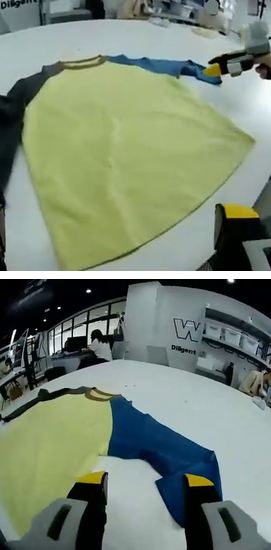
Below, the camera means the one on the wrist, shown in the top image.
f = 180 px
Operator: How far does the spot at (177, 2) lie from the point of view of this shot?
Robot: The camera is 107.1 in from the spot at (177, 2).
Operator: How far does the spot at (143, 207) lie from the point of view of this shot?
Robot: The camera is 7.4 in from the spot at (143, 207).
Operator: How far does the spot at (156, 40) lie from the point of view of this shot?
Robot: The camera is 27.6 in from the spot at (156, 40).
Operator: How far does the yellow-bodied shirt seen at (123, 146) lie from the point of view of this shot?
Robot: The camera is 9.7 in from the yellow-bodied shirt seen at (123, 146).
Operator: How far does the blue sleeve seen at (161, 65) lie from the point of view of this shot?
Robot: The camera is 18.7 in from the blue sleeve seen at (161, 65).
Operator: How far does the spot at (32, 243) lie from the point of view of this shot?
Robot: The camera is 5.3 in from the spot at (32, 243).
